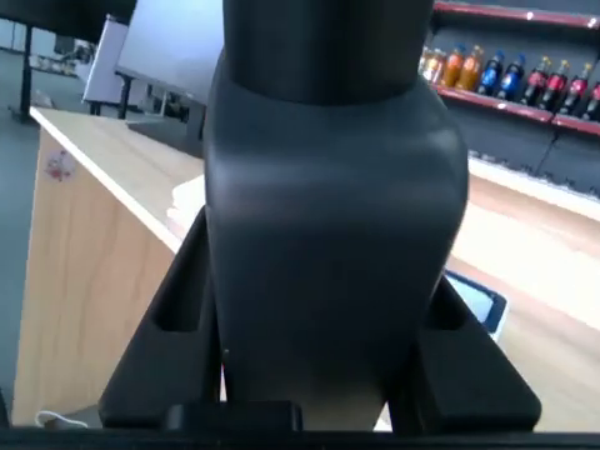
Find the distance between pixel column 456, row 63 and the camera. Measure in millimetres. 2213mm.
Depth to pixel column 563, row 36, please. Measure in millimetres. 1897mm.
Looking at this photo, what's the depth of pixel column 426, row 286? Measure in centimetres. 6.6cm.
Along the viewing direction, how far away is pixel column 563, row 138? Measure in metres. 1.930m.
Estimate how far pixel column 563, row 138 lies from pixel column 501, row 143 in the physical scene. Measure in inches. 9.6in.
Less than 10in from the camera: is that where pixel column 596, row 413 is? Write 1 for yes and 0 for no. 0
